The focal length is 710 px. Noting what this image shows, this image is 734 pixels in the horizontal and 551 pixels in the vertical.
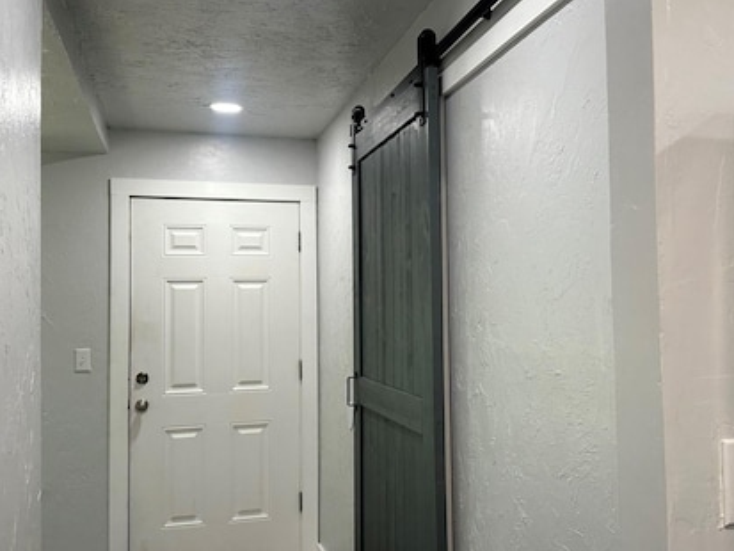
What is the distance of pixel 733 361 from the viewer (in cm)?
91

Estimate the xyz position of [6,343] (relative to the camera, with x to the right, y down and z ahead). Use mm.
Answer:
(-615, 116, 1247)

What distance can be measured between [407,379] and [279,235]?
1865 mm

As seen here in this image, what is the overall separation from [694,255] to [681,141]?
15 cm

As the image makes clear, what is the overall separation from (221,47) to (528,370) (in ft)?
5.32

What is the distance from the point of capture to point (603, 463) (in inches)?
51.4

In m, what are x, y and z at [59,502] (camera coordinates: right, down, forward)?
(-1.52, 1.12, 3.62)

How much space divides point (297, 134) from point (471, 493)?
96.9 inches

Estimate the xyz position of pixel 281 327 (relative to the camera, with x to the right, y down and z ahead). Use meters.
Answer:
(-0.46, 0.28, 3.91)

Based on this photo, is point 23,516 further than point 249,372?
No

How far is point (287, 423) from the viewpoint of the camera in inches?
154

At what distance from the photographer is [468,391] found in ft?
6.30

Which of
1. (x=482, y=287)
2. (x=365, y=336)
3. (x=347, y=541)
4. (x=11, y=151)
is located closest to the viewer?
(x=11, y=151)

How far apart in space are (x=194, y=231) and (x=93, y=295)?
0.60 metres

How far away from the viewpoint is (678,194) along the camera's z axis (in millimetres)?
896

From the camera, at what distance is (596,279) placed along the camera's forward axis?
4.34 ft

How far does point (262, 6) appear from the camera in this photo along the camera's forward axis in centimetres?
216

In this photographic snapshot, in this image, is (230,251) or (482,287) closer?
(482,287)

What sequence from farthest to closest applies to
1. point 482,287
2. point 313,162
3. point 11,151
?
point 313,162
point 482,287
point 11,151

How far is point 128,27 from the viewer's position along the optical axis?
2334 millimetres

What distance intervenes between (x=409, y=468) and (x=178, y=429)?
74.8 inches

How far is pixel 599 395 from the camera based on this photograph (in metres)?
1.32
